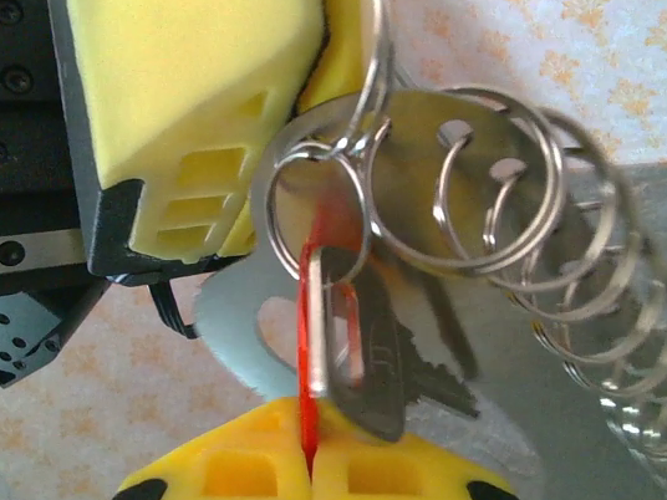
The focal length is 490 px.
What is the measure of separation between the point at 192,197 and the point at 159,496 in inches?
1.72

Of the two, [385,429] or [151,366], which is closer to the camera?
[385,429]

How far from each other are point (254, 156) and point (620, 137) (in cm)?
69.7

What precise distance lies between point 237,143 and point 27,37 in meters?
0.079

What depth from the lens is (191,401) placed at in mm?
781

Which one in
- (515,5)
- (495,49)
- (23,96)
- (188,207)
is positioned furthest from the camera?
(495,49)

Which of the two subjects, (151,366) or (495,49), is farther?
(151,366)

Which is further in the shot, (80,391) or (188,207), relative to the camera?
(80,391)

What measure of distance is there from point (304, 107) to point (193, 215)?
0.031 m

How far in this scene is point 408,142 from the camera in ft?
0.245

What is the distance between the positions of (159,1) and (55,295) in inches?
8.09

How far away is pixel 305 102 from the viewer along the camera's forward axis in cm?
6.6

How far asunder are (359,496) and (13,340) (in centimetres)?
23.8

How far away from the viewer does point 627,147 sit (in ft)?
2.109

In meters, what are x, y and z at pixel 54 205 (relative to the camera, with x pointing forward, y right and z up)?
(0.120, -0.071, 0.011)

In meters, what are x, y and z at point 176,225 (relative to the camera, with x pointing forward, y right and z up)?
(0.086, -0.028, 0.004)

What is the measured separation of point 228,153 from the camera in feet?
0.229

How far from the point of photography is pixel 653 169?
618 millimetres

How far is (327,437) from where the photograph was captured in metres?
0.076

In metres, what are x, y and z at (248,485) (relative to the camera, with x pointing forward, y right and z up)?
(0.072, -0.013, -0.035)

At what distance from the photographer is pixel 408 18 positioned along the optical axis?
73.8 centimetres

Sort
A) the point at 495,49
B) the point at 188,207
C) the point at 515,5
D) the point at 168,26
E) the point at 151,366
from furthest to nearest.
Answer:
the point at 151,366 → the point at 495,49 → the point at 515,5 → the point at 188,207 → the point at 168,26

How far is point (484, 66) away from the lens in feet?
2.332
